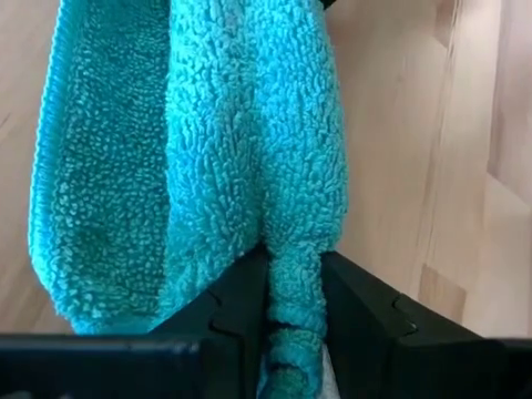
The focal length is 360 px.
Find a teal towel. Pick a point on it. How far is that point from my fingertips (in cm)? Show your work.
Where the fingertips would meet: pixel (296, 265), depth ≈ 11.0 cm
Teal towel: pixel (190, 167), depth ≈ 10.6 cm
Ahead = object depth - fingertip depth = 10.6 - 11.0 = -0.4 cm
Right of the fingertips ≈ -3.2 cm
Down from the fingertips ≈ -2.9 cm
Distance = sqrt(ahead^2 + right^2 + down^2) = sqrt((-0.4)^2 + (-3.2)^2 + (-2.9)^2) = 4.3 cm
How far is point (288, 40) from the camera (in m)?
0.114
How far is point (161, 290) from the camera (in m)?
0.100
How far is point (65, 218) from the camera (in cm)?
9.4
